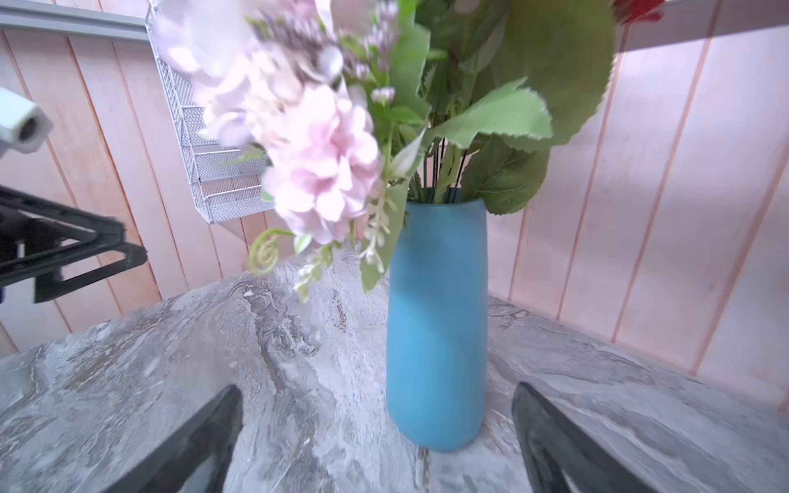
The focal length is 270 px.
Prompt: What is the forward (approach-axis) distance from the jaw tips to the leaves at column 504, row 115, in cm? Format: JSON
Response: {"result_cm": 6.1}

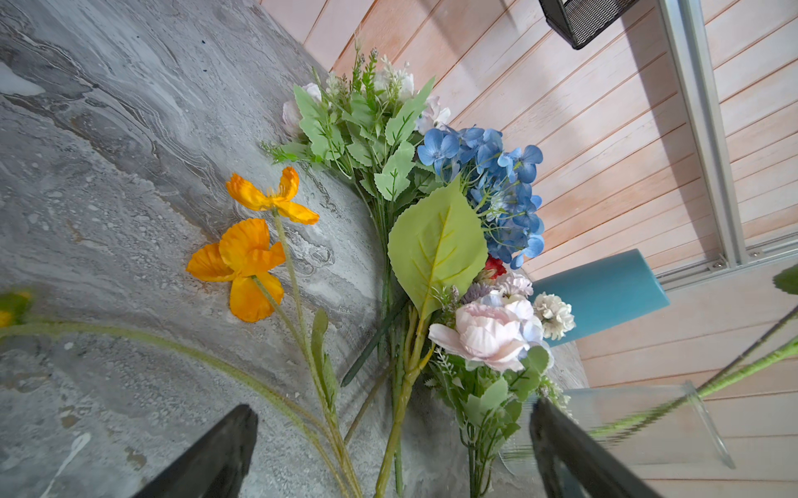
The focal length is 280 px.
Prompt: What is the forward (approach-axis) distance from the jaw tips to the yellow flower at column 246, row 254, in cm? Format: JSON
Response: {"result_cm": 11.1}

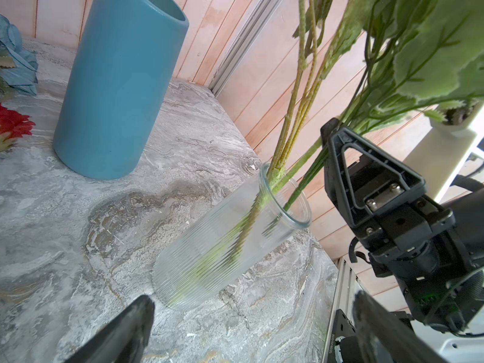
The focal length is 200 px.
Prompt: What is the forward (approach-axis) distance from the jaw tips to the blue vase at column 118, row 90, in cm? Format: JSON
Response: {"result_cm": 16.5}

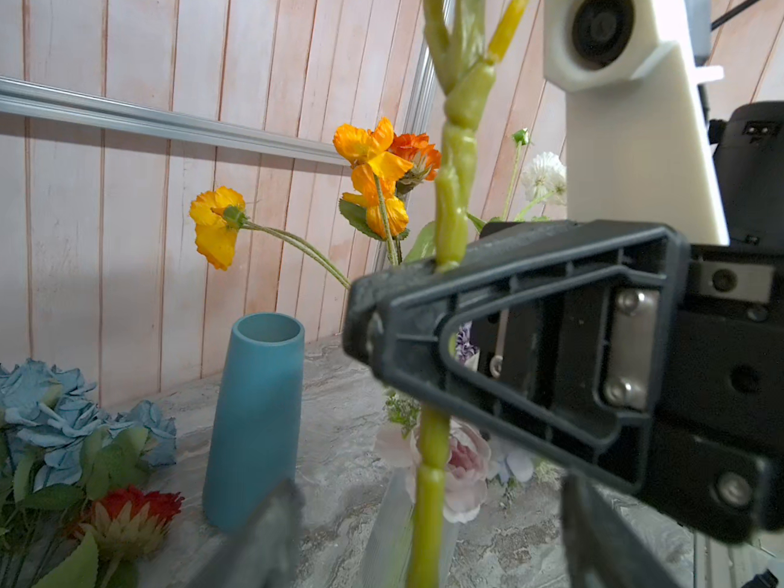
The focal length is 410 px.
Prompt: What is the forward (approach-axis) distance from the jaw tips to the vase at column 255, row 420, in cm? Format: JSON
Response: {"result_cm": 24.1}

